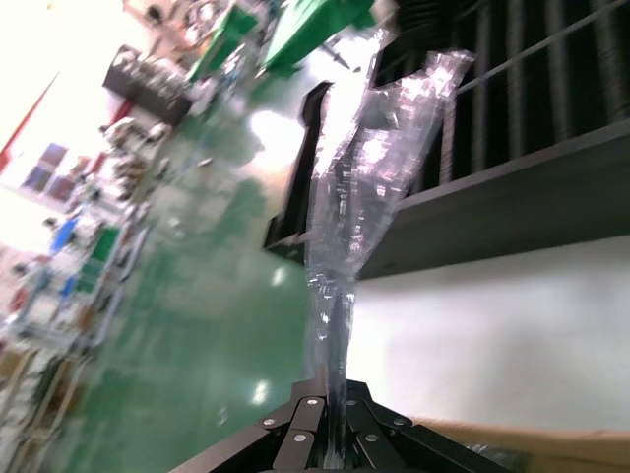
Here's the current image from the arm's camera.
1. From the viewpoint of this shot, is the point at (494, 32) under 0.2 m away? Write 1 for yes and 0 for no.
0
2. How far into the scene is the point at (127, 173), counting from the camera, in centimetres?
The depth is 449.0 cm.
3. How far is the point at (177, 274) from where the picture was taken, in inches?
164.1 in.
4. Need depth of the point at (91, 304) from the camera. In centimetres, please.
About 572.0 cm.
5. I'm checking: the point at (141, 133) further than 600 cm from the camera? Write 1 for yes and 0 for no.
0
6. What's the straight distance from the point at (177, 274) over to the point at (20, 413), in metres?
Approximately 3.199 m.
